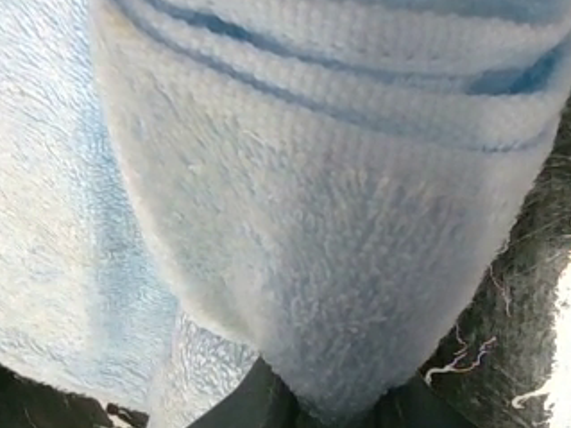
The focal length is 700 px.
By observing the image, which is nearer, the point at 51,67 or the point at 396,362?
the point at 396,362

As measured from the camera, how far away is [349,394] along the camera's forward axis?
0.119 metres

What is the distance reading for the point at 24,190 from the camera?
176 millimetres

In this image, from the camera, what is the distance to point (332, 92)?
102mm

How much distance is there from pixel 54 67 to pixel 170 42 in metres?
0.048

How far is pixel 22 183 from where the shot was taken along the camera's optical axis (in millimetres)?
175

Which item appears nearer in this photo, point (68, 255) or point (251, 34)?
point (251, 34)

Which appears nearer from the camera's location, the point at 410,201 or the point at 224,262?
the point at 410,201

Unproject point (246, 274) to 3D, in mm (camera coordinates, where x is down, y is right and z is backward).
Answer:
(11, -7, -121)

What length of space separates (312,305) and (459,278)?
2.5cm

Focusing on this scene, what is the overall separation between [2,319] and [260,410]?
13.3cm

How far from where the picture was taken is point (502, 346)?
0.181 m

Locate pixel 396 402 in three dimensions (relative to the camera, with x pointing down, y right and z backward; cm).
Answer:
(2.9, 1.7, -10.5)

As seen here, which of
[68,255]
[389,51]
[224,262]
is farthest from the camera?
[68,255]

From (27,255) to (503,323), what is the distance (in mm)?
126

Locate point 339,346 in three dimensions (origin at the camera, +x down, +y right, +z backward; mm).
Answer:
(22, 9, -115)

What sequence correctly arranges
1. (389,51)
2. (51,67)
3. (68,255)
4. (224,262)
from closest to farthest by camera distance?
(389,51) < (224,262) < (51,67) < (68,255)

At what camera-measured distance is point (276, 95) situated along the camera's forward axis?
0.105 m

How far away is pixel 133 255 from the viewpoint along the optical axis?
0.175 meters

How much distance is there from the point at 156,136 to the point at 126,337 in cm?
9.1

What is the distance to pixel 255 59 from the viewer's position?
107 mm

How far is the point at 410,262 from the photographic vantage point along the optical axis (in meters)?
0.109
